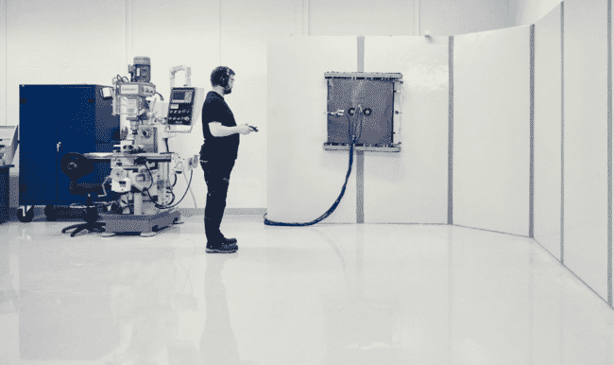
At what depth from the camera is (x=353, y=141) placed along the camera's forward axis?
6703 mm

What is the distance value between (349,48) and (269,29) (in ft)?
4.45

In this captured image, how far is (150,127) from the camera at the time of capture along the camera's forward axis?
621 cm

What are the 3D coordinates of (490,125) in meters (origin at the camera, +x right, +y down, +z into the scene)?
(1.92, -0.60, 6.28)

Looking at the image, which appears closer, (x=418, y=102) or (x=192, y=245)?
(x=192, y=245)

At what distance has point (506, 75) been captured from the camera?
609 centimetres

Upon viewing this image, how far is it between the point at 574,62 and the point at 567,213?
1.12 m

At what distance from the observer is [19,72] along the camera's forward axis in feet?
25.4

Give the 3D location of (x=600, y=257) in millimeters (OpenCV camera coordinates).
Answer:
(1819, 466, 3732)

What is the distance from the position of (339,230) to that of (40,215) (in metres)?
4.06

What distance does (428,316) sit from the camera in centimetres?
331

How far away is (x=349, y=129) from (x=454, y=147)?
1.20 meters

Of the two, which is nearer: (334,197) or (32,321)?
(32,321)

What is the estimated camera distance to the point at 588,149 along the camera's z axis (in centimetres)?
402

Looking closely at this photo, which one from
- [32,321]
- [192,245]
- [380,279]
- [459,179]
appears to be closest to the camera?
[32,321]

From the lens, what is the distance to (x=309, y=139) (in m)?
6.82

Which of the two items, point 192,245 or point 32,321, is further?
point 192,245

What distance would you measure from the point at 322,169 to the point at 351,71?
1158 millimetres

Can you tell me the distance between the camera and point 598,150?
149 inches

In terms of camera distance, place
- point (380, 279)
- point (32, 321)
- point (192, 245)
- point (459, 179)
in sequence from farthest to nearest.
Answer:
point (459, 179)
point (192, 245)
point (380, 279)
point (32, 321)

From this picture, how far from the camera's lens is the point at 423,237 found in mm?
5969

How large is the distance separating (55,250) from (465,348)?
389 centimetres

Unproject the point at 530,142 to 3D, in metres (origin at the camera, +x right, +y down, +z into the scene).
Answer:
(2.20, -0.39, 5.92)
